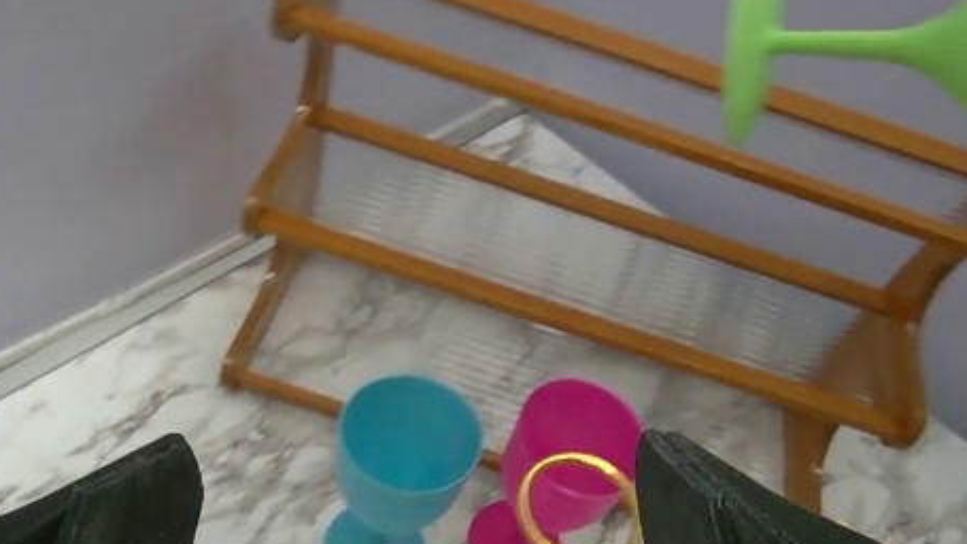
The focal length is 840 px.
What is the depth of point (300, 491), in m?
0.629
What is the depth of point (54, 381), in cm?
64.4
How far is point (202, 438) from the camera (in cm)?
64.0
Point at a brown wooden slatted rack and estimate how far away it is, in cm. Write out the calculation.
Location: (861, 383)
Endpoints: (274, 154), (919, 371)
Size in the image = √((919 - 274)² + (371 - 154)²) = 681 px
True size ≈ 49.0 cm
Distance from the camera = focal length × true size / size in the image = 840 × 49.0 / 681 = 60.4 cm
